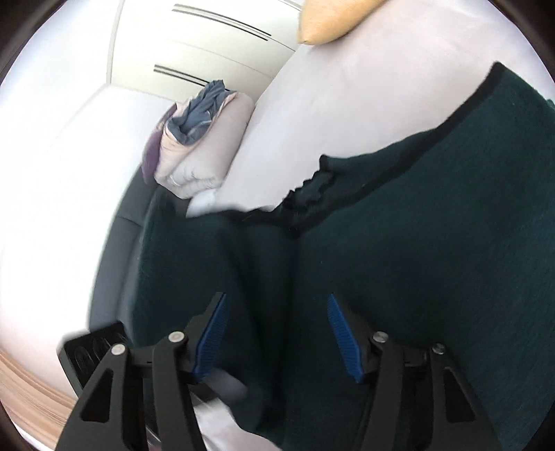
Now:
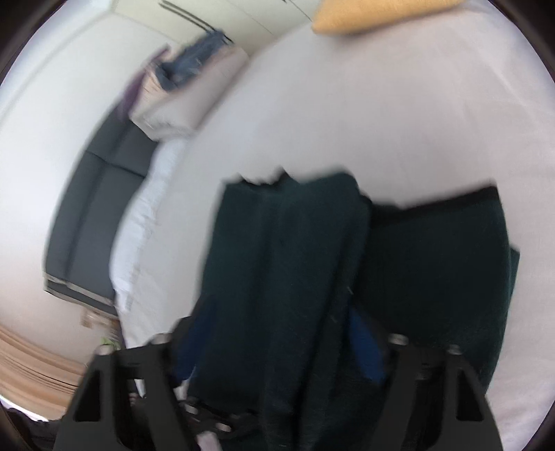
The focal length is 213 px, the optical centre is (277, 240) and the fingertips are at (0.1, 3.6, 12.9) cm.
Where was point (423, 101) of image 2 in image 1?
[415, 57]
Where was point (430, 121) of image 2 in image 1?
[428, 67]
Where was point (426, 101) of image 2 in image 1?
[417, 55]
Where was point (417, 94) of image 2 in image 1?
[408, 54]
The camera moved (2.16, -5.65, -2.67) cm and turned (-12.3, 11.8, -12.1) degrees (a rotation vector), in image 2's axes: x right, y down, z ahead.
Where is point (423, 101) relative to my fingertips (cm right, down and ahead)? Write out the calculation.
In image 1: (415, 57)
Lens distortion: too large to triangulate
Depth by eye ≈ 14.7 cm
Right of the camera ≈ 15.4 cm
Down from the camera ≈ -14.6 cm
From the fingertips = (right, down, depth) - fingertips = (15.4, -14.6, 14.7) - (0.1, 3.6, 12.9) = (15.3, -18.2, 1.8) cm
Would the fingertips close on that exact spot? no
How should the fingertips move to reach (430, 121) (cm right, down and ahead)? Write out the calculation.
In image 1: (428, 67)
Lens distortion: too large to triangulate
Depth by eye ≈ 13.8 cm
Right of the camera ≈ 14.5 cm
Down from the camera ≈ -11.2 cm
From the fingertips = (right, down, depth) - fingertips = (14.5, -11.2, 13.8) - (0.1, 3.6, 12.9) = (14.4, -14.8, 0.9) cm
Would the fingertips close on that exact spot? no
